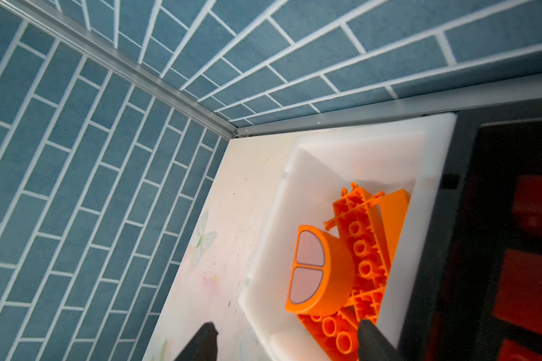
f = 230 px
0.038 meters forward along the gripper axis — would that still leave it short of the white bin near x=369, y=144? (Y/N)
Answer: Y
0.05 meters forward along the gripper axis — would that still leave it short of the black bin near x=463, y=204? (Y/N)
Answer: N
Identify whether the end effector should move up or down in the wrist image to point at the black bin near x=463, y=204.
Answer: Up
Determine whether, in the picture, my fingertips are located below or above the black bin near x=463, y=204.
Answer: Below
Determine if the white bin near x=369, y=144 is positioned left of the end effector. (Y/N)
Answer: N
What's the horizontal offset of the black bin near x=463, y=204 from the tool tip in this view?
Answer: Right: 0.079 meters
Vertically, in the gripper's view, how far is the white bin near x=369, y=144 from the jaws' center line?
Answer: Up: 0.049 meters
